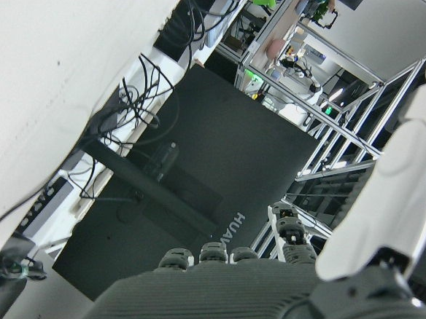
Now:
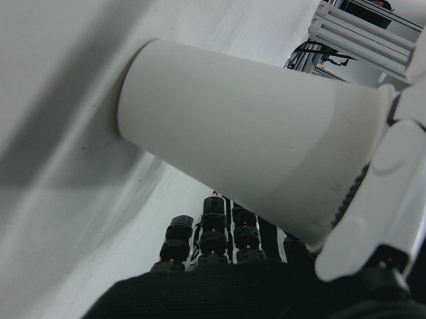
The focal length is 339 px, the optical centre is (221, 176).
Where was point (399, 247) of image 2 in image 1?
on the gripper
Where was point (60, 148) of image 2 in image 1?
out of view
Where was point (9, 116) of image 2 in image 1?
out of view
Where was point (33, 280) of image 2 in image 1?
out of view
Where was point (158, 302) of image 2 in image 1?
on the gripper
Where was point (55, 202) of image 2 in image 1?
out of view
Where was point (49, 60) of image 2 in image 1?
out of view
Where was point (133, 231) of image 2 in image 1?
out of view
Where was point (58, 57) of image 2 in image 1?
out of view
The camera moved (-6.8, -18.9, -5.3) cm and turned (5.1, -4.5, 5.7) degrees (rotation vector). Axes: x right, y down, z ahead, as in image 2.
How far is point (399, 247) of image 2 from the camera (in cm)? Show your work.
Match in image 1: it moves with the camera, so can't triangulate
Depth: about 7.1 cm
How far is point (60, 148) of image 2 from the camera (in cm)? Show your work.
Match in image 1: out of view, so can't triangulate
Depth: about 13.4 cm
